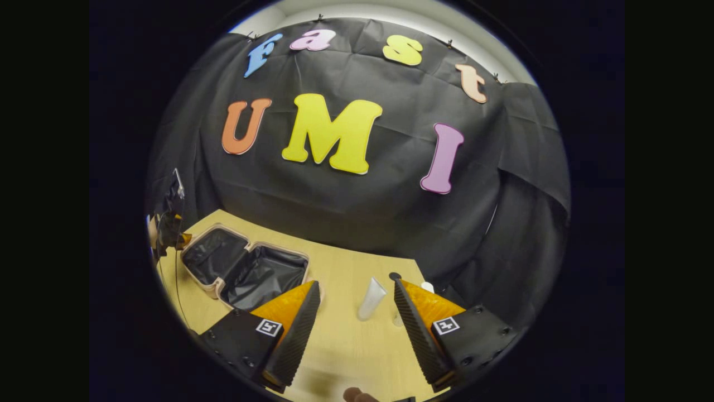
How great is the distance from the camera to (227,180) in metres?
0.736

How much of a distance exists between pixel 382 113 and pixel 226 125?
29.49 inches

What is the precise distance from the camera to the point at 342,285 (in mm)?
603

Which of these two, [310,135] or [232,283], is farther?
[310,135]

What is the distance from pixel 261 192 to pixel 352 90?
64.2 centimetres

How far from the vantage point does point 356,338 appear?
397 millimetres

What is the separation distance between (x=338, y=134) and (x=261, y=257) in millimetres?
601

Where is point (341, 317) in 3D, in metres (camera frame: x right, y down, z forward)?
(-0.038, 0.332, 0.463)

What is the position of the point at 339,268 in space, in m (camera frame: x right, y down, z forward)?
(-0.058, 0.224, 0.691)

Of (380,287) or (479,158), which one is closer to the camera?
(380,287)

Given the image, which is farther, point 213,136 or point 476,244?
point 476,244

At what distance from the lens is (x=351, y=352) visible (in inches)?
13.67

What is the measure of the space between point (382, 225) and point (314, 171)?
1.276 ft

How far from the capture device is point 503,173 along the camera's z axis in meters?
0.725

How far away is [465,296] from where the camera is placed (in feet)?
2.865

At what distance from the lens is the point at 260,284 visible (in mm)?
472

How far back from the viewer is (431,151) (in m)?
0.654

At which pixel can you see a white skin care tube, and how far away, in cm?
(371, 298), 41.8 cm
